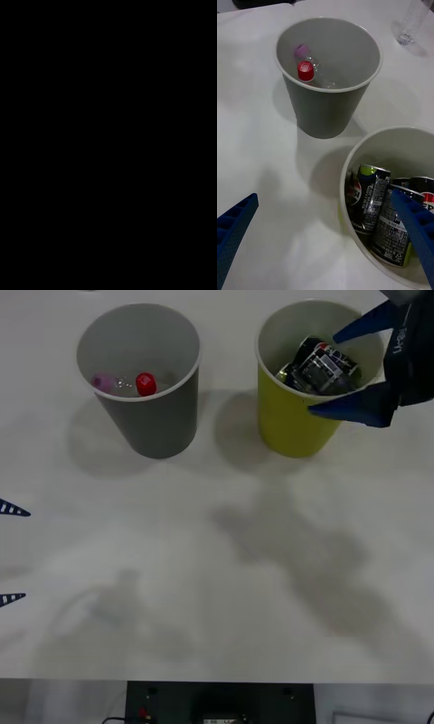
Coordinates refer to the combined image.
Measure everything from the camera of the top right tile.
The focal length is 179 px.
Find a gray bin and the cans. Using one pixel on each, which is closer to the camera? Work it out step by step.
Gray bin: at (326, 118), depth ≈ 38.5 cm
Cans: at (373, 195), depth ≈ 27.0 cm
Depths: 27.0 < 38.5
Closer to the camera: cans
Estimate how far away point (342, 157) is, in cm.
48.8
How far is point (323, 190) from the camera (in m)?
0.448
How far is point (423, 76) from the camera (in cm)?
63.9
